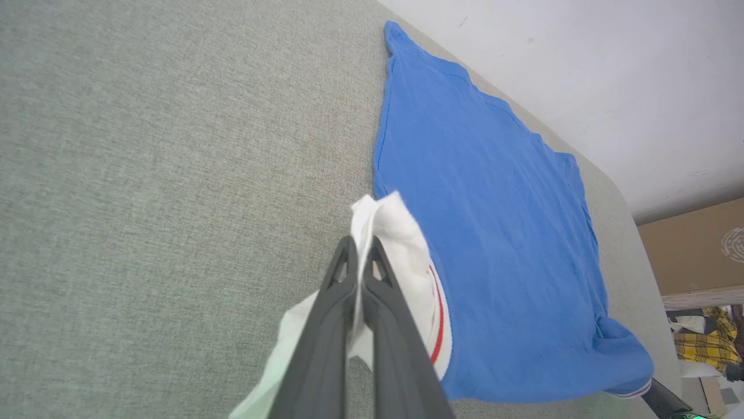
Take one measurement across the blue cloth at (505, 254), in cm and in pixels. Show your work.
Actual size ≈ 34.7 cm
Endpoints: (437, 58), (556, 399)
Size in the image = √((556 - 437)² + (399 - 58)²) = 361 px
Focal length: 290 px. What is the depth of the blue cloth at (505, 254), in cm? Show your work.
Depth = focal length · actual size / size in the image = 290 · 34.7 / 361 = 27.9 cm
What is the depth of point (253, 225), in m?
0.161
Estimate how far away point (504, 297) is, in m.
0.238
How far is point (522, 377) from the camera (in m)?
0.215
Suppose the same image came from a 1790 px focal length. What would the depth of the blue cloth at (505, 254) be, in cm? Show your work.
Depth = focal length · actual size / size in the image = 1790 · 34.7 / 361 = 172.1 cm
